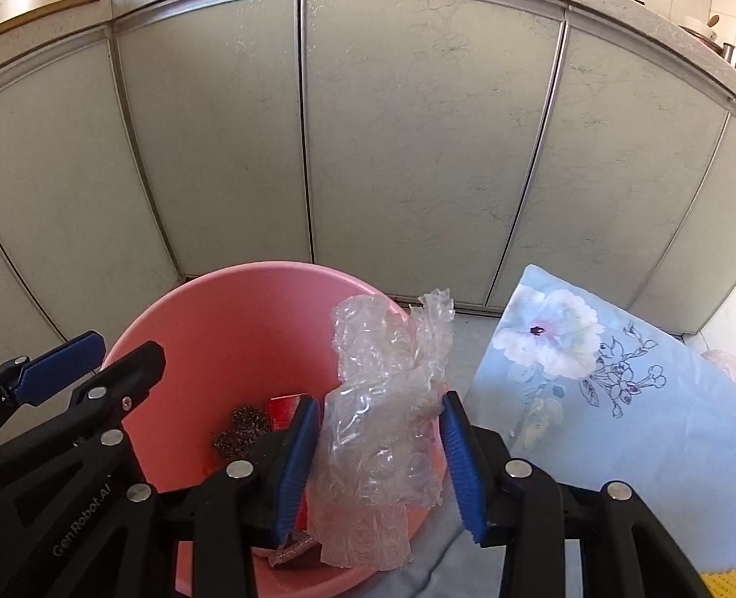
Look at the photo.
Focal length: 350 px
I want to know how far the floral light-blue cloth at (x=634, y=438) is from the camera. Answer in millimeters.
Close to 167 mm.
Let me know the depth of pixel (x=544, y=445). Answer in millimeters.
About 168 mm from the camera.
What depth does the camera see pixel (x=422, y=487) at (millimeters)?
99 mm, roughly.
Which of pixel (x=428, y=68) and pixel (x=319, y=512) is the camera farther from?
Pixel (x=428, y=68) is more distant.
